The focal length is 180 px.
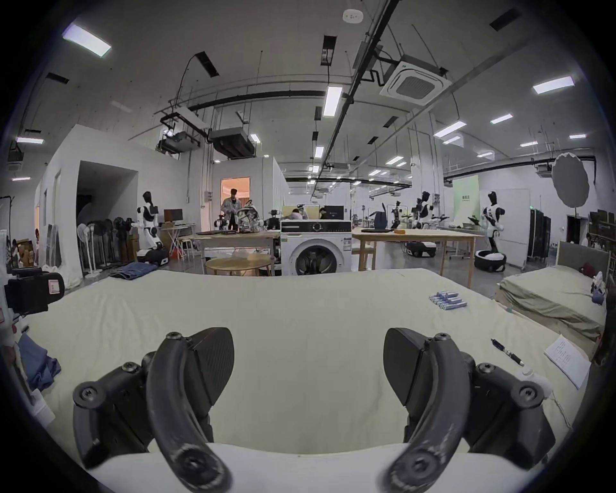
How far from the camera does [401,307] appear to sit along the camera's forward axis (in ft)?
1.877

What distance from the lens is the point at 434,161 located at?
5160 millimetres

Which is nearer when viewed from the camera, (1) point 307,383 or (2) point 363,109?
(1) point 307,383

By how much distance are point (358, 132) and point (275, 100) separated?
361.8cm

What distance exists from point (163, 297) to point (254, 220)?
1.192 m

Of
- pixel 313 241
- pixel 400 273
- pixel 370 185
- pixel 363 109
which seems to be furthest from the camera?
pixel 370 185

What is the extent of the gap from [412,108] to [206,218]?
8.253 m

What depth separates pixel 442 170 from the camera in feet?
16.911

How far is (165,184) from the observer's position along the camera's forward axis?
4284 mm

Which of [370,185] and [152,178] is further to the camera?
[370,185]

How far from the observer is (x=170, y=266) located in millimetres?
3034

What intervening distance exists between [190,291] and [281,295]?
1.369ft

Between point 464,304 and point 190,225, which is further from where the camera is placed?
point 190,225

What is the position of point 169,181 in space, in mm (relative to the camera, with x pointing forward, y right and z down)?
(4466, -4408, -2079)

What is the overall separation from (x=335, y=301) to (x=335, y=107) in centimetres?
432.4

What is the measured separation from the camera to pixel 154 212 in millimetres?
2856

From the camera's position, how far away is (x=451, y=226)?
378.4 centimetres

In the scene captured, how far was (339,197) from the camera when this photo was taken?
7.419 meters

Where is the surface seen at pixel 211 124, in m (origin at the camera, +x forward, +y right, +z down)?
(4.630, -3.203, -4.050)

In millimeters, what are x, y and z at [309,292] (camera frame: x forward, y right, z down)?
(742, 7, 192)

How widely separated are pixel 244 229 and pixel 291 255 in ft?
1.795

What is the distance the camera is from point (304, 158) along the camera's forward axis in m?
7.259

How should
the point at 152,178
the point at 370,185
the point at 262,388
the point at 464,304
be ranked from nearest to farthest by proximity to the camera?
the point at 262,388 < the point at 464,304 < the point at 152,178 < the point at 370,185
